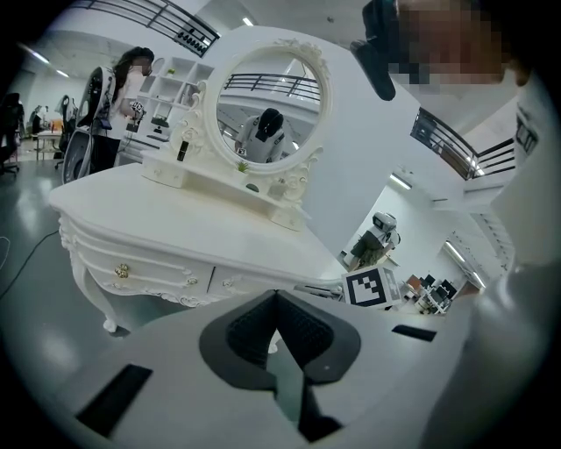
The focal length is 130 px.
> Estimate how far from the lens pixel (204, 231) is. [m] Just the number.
0.304
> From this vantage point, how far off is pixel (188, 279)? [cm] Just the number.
25.9
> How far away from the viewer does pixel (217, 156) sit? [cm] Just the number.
48.7
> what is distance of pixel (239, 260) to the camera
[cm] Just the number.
28.1
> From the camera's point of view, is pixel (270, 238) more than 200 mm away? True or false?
true
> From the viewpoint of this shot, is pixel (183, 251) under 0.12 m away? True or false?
false
